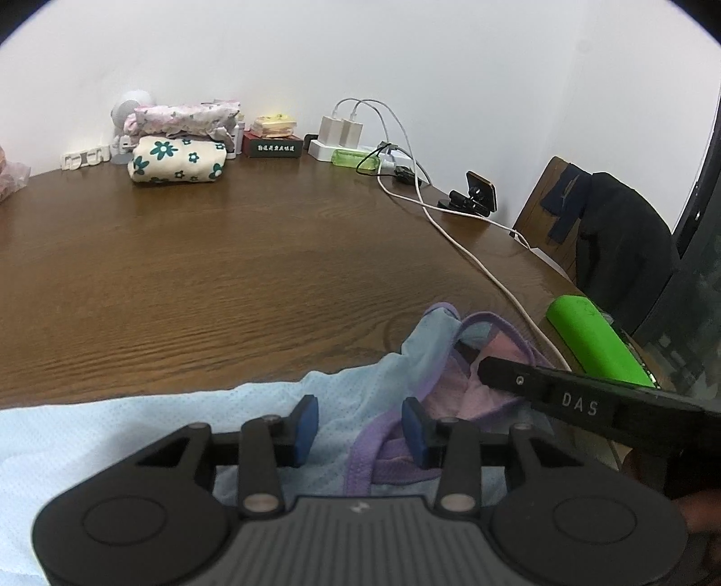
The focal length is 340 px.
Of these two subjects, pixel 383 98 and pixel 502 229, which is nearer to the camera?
pixel 502 229

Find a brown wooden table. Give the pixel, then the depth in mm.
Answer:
[225, 280], 241 mm

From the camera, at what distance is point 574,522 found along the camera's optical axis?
1.84 inches

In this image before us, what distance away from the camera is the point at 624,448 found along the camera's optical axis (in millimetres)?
200

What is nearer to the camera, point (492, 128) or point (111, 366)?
point (111, 366)

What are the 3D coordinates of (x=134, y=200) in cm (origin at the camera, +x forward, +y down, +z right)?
(31.5, -15.1, -27.3)

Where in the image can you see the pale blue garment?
[271, 406]

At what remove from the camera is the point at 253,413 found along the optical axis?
15.1 centimetres

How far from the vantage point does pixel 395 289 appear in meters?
0.288

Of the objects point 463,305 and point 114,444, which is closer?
point 114,444

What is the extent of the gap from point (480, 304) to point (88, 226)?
414 mm

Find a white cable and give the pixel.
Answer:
[487, 273]

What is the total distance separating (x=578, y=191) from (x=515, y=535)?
96.1 cm

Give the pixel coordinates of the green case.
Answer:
(595, 343)

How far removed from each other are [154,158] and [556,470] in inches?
18.08

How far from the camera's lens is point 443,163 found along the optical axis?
2.821 feet

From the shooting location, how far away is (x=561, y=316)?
1.000ft

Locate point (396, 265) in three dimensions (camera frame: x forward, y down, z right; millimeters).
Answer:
(322, -59, 34)

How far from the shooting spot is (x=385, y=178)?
1.878 ft

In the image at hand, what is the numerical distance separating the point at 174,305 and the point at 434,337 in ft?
0.588

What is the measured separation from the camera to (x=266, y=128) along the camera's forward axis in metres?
0.532
